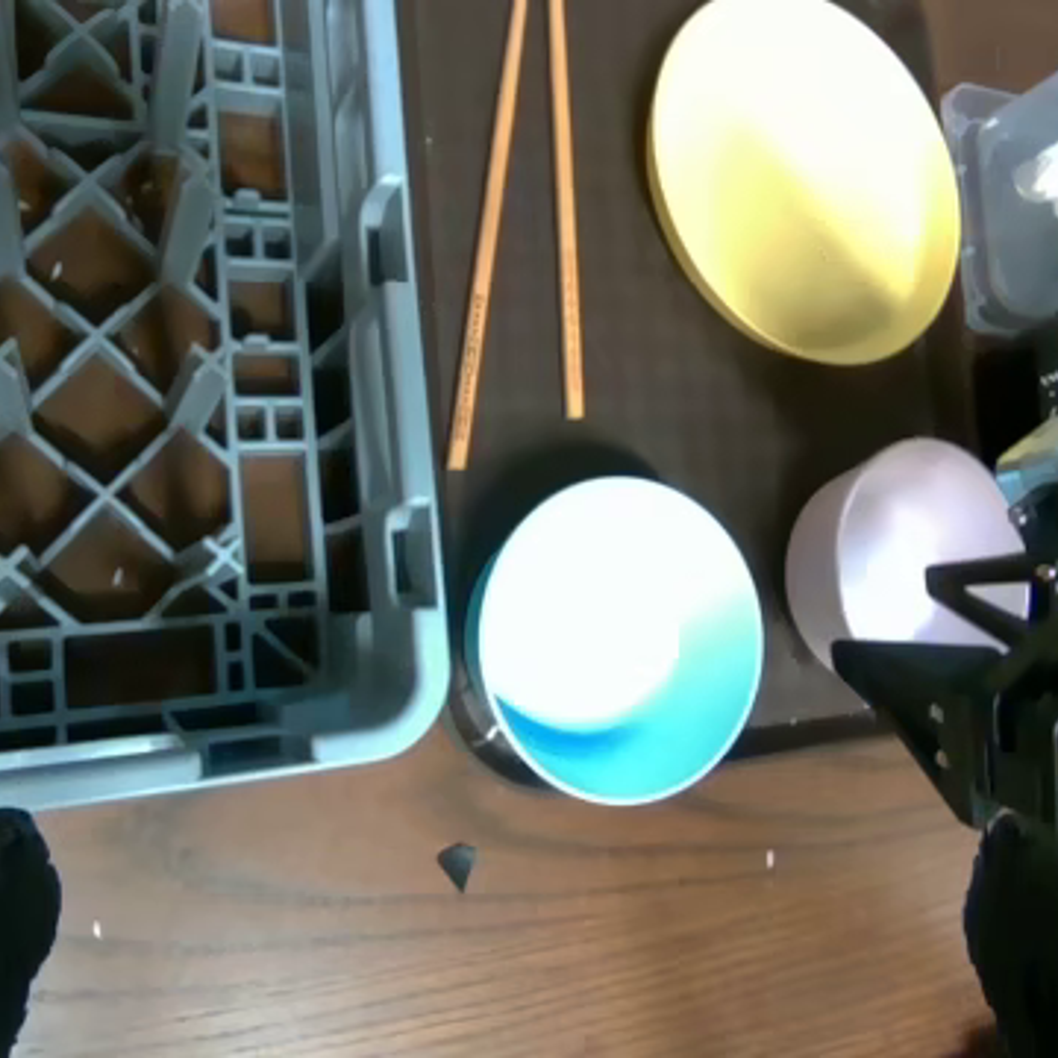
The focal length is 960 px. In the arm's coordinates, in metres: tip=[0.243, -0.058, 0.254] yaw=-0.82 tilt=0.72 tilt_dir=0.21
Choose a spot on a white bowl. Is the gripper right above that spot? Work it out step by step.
White bowl: pixel (889, 545)
Spot straight below the gripper: (219, 741)
Error right in the image ≈ 0.297 m
Error up in the image ≈ 0.077 m
Image right, in the arm's axes = (cos(yaw), sin(yaw)) = (cos(-0.82), sin(-0.82)) = (0.682, -0.731)
Image up, in the arm's axes = (-sin(yaw), cos(yaw)) = (0.731, 0.682)
Move = error right · image right + error up · image up = 0.297 · (0.682, -0.731) + 0.077 · (0.731, 0.682) = (0.259, -0.165) m
Target = tip + move = (0.243, -0.058) + (0.259, -0.165) = (0.502, -0.223) m
Length of the move = √(0.259² + (-0.165)²) = 0.307 m
Lined up (within 0.02 m)? 0.307 ≥ 0.02, so no
